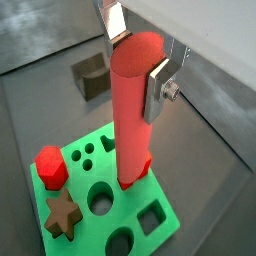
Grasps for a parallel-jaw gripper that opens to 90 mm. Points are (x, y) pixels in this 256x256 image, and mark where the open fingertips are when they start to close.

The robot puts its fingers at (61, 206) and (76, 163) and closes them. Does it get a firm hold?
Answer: No

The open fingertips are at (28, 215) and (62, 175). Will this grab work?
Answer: No

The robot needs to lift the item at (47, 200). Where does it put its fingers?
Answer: [[46, 241], [79, 195]]

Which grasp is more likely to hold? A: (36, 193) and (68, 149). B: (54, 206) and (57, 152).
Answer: A

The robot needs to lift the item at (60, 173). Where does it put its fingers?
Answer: [[36, 185], [69, 156]]

